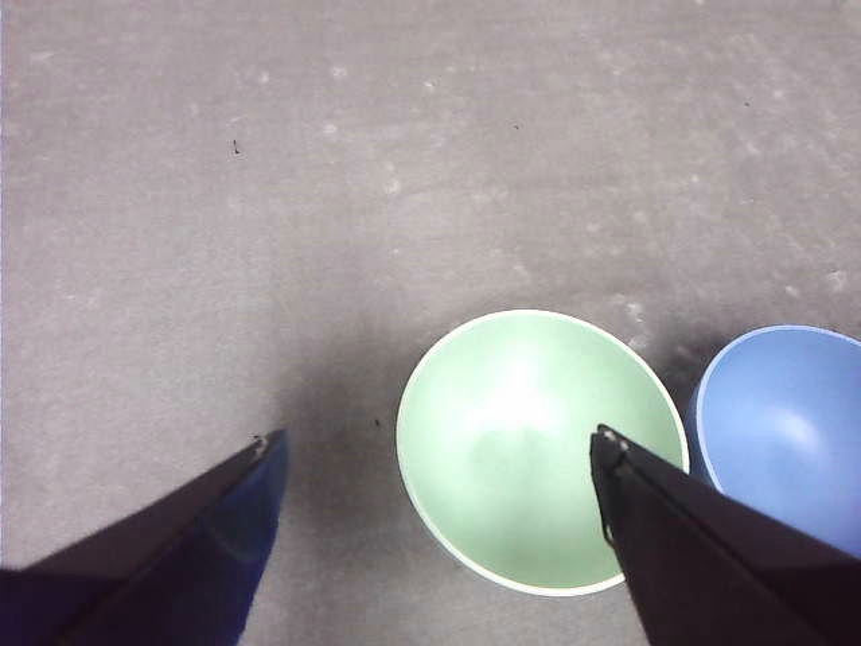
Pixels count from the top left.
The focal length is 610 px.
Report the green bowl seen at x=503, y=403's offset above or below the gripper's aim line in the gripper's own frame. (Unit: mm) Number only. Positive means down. 111
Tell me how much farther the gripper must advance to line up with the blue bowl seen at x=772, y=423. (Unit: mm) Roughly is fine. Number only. 238
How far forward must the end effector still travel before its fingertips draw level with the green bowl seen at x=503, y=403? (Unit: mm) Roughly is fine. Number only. 231
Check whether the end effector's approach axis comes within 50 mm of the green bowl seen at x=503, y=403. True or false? false
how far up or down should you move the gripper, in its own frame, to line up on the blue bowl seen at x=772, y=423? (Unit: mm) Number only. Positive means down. 129
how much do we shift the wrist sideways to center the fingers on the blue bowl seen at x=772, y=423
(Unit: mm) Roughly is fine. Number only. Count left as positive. -217
